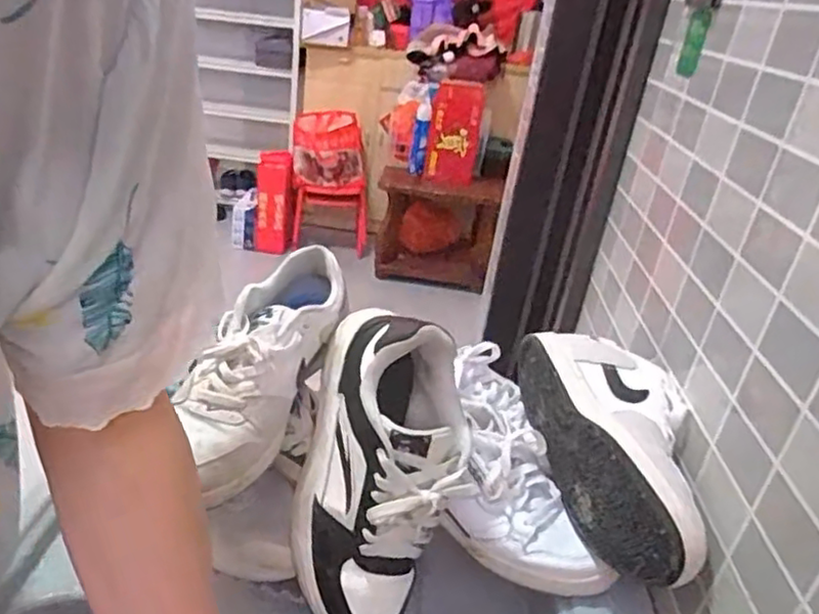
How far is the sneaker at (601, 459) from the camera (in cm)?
57.9
